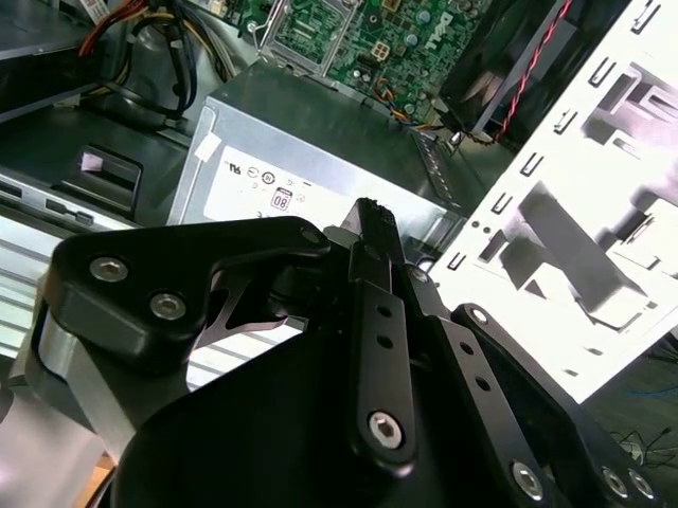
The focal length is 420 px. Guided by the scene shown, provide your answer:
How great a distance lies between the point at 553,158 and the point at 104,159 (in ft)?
0.719

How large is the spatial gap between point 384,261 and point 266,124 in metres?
0.112

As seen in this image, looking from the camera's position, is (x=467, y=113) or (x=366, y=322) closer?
(x=366, y=322)

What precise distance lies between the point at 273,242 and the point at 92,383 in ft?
0.163

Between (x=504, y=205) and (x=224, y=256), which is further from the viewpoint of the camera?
(x=504, y=205)

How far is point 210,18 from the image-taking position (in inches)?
12.01

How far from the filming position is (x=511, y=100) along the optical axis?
184 millimetres

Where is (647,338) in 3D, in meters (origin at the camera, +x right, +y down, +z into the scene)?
(0.353, 0.099, 0.473)

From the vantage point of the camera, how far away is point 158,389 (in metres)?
0.069

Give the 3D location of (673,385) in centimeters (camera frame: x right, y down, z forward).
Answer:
(139.1, 55.8, 172.1)

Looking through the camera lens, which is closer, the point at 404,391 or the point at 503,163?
the point at 404,391

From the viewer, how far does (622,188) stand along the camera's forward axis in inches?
14.62

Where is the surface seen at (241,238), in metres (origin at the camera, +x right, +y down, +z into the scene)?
(-0.023, -0.003, 0.100)

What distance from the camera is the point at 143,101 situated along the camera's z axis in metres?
0.335

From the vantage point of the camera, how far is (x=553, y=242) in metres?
0.344

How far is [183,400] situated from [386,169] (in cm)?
18.2

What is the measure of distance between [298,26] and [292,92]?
0.227ft

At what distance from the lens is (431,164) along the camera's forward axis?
280 mm

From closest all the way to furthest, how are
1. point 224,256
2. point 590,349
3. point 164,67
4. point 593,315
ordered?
point 224,256 → point 593,315 → point 164,67 → point 590,349

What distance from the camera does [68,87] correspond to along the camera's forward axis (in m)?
0.288

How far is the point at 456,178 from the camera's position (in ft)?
0.889

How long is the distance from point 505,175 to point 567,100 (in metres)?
0.039

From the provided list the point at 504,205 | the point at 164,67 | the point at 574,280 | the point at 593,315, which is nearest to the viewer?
the point at 504,205
